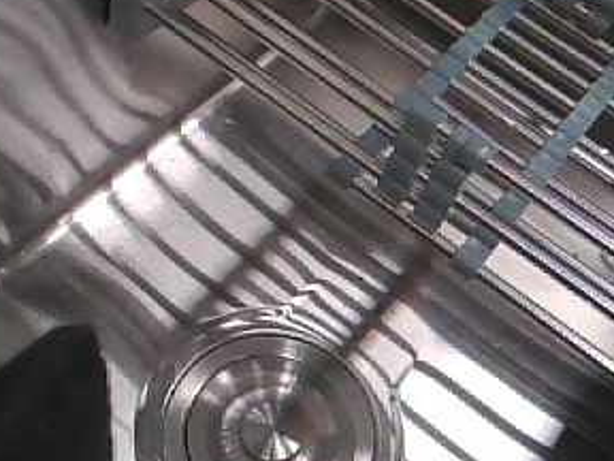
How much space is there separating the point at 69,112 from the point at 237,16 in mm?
116

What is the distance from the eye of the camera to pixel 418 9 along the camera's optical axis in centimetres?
55.4

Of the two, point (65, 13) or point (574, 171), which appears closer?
point (65, 13)

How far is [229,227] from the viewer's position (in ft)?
1.998

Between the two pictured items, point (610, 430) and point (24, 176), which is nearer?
point (24, 176)

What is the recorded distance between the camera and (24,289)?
56.9cm

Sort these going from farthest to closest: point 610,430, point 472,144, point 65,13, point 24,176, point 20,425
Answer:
point 610,430, point 24,176, point 65,13, point 472,144, point 20,425

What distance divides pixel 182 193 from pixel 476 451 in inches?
8.56

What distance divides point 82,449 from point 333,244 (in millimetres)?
508

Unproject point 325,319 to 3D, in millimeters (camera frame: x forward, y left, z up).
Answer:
(596, -10, -49)

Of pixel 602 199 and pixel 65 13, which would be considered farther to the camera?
pixel 602 199

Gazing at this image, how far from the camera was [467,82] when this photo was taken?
55.0cm

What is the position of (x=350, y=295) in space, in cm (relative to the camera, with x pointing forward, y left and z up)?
(60.5, -2.5, -3.7)

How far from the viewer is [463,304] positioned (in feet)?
1.999

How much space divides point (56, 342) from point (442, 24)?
1.520ft

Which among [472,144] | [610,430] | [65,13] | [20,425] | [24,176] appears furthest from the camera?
[610,430]

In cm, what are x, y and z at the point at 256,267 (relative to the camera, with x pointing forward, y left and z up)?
(60.2, 2.8, -2.1)

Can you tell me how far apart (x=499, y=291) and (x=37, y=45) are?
0.233 m

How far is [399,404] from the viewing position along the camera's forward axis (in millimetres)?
581

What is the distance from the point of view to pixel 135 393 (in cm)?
55.5

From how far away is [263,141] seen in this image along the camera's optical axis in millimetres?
633

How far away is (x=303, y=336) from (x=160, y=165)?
0.128 metres

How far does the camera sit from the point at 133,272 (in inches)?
23.06
